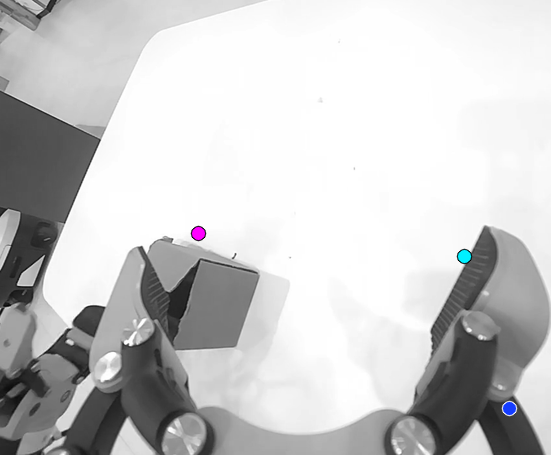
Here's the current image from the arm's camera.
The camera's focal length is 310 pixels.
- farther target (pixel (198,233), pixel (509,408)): Pixel (198,233)
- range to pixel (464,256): 23.2 cm
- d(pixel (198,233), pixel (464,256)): 30.2 cm
